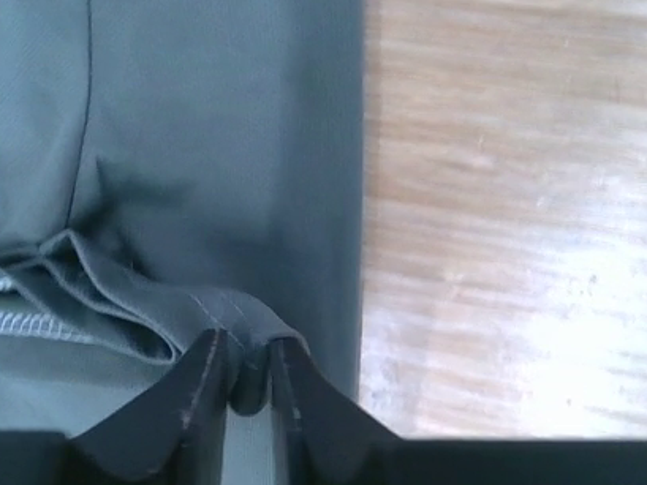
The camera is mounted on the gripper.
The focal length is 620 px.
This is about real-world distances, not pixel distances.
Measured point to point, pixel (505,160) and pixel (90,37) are 4.9 inches apart.
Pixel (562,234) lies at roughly 7.2 inches from the camera.
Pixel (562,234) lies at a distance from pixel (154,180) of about 4.7 inches.
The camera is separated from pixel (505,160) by 7.1 inches.
